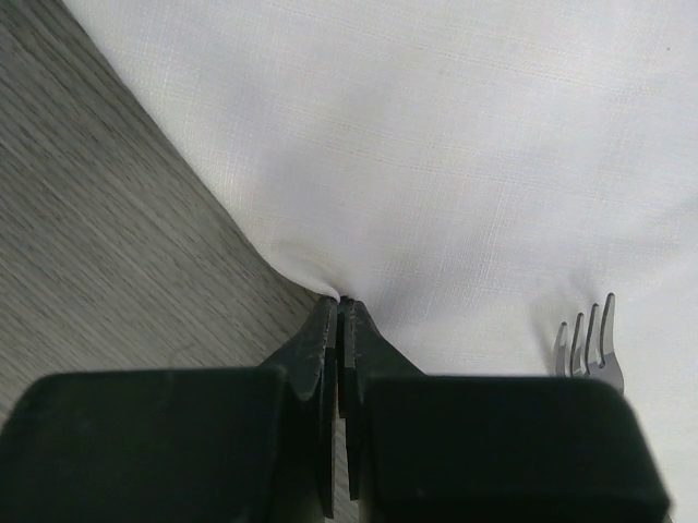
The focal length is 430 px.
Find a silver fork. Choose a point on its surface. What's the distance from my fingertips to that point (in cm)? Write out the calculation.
Where the fingertips would meet: at (342, 312), depth ≈ 14.9 cm
Silver fork: at (573, 364), depth ≈ 16.2 cm
Ahead = object depth - fingertip depth = 16.2 - 14.9 = 1.3 cm
Right of the fingertips ≈ 8.8 cm
Down from the fingertips ≈ 2.1 cm
Distance = √(ahead² + right² + down²) = √(1.3² + 8.8² + 2.1²) = 9.1 cm
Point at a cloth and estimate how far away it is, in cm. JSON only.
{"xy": [473, 168], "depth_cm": 14.7}
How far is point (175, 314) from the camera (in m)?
0.147
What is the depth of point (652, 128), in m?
0.149
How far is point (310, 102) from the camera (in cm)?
13.8
